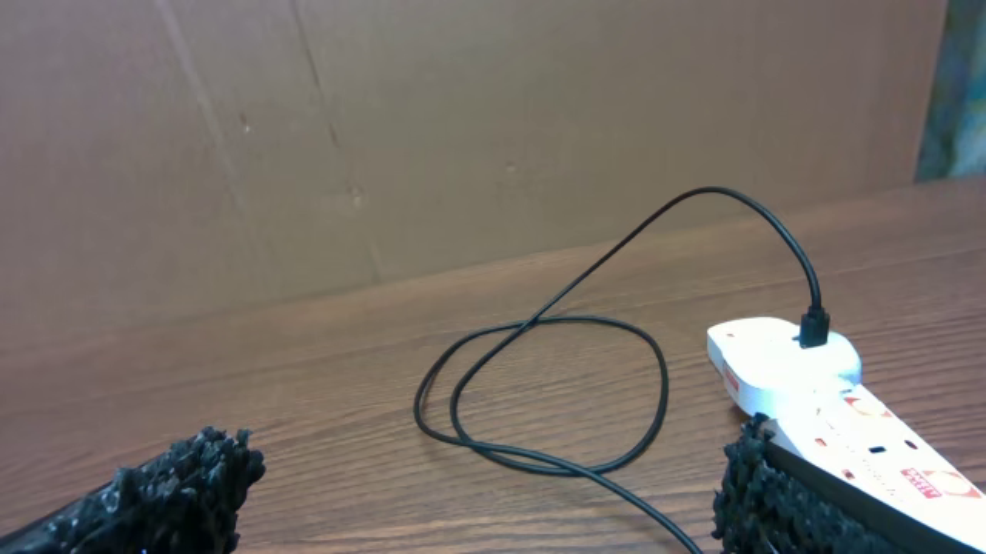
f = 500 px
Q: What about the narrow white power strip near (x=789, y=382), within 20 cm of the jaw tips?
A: No.
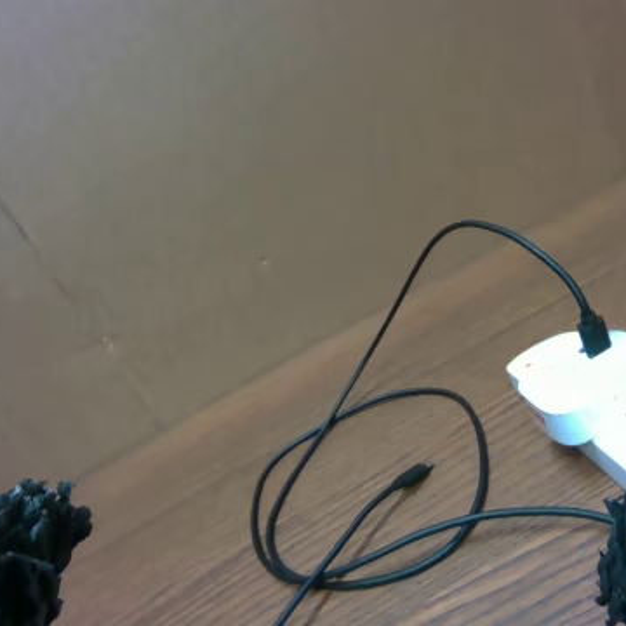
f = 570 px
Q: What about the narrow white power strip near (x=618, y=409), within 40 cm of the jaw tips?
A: Yes.
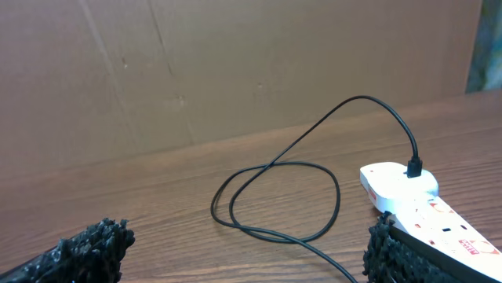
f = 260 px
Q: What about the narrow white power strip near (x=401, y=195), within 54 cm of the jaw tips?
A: Yes.
